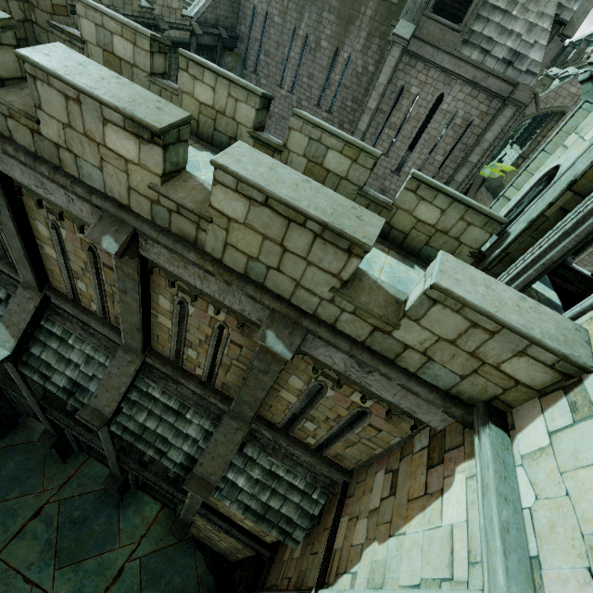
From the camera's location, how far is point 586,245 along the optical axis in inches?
303

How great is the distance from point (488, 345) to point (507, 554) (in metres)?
2.03

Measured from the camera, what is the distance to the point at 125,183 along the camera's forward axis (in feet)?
14.5

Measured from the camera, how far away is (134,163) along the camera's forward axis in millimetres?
4145

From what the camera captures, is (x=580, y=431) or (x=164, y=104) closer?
(x=580, y=431)

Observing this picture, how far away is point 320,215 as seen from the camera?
349 cm

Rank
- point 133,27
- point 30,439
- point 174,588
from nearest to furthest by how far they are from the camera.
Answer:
point 133,27 < point 174,588 < point 30,439

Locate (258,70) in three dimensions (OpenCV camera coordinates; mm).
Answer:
(-2879, -16895, 22203)

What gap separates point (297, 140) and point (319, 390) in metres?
5.36

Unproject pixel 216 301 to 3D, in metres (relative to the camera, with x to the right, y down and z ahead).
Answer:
(-1.48, 0.09, 5.46)

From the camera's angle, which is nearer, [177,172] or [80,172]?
[177,172]

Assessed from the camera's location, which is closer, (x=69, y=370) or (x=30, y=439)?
(x=69, y=370)

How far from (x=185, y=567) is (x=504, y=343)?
1623 centimetres

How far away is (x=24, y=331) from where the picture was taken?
7.82m

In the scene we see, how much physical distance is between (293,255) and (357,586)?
5.67 m

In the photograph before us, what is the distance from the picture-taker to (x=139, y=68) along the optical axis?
6.88m

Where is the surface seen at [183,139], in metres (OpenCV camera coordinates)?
(-1.57, -2.19, 4.14)

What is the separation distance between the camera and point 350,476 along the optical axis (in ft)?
23.4

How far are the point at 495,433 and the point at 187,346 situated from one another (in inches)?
235

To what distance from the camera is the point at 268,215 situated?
148 inches

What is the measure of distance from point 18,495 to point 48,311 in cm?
1030

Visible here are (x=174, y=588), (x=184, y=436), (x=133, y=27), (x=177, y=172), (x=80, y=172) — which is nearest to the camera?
(x=177, y=172)

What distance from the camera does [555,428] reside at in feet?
10.8
